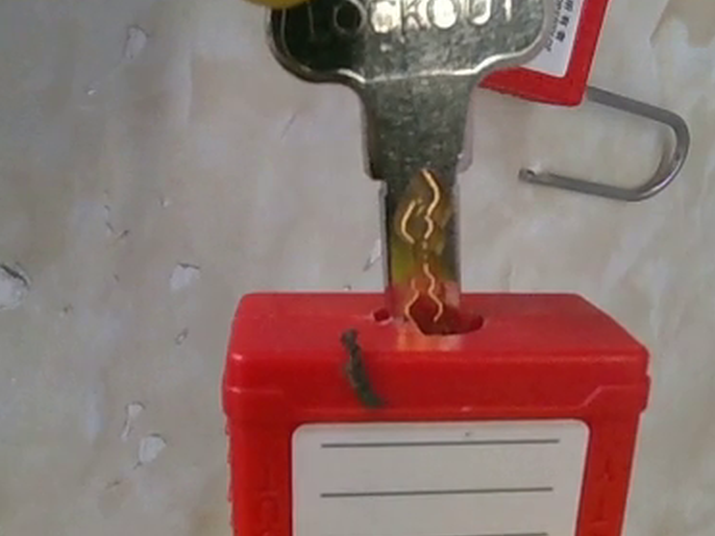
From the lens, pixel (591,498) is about 68 millimetres away.
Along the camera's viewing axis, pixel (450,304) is 70 millimetres out.
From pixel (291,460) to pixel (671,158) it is 216 millimetres.
